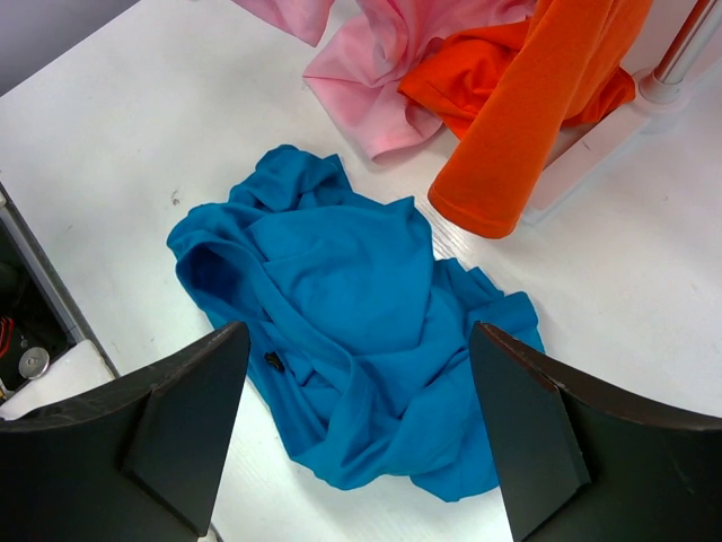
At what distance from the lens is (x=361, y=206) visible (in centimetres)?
41.2

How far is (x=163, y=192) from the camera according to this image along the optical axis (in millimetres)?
467

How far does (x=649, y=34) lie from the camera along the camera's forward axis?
18.16 inches

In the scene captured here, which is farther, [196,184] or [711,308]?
[196,184]

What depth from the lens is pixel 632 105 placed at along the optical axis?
412 millimetres

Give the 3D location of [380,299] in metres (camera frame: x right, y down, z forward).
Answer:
(0.018, 0.024, 0.347)

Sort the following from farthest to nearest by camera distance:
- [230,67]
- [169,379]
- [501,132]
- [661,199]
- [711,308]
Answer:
[230,67], [661,199], [711,308], [501,132], [169,379]

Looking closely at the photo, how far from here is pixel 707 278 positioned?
1.228ft

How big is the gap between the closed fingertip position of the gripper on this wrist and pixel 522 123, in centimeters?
15.8

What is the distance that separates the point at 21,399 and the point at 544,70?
0.492m

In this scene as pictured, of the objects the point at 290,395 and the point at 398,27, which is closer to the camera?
the point at 290,395

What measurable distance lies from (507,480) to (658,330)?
13.05 inches

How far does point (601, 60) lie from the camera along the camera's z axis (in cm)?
29.4

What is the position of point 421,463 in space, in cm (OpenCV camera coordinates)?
(4.0, 12.0, 27.4)

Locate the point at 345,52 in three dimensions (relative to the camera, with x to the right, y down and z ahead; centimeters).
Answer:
(-1.2, -22.2, 45.4)

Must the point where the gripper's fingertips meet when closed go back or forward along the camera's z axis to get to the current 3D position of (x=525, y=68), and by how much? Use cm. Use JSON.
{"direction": "forward", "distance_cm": 6.0}

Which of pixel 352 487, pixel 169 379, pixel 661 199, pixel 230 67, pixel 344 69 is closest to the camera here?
pixel 169 379

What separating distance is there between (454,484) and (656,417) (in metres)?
0.256

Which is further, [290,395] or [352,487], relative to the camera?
[290,395]

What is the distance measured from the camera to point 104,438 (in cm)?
6.9

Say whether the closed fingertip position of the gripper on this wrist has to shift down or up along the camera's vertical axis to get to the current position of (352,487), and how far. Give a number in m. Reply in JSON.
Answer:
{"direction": "down", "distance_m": 0.115}

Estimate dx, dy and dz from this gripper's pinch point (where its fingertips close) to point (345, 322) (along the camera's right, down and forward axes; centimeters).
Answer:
(-0.9, 2.0, 19.0)

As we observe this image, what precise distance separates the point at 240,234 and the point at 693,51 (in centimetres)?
40.0

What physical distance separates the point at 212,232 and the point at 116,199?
18.0 centimetres

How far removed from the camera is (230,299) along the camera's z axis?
1.261ft

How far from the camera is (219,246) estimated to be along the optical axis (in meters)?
0.361

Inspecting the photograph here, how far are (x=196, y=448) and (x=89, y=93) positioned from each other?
0.567 metres
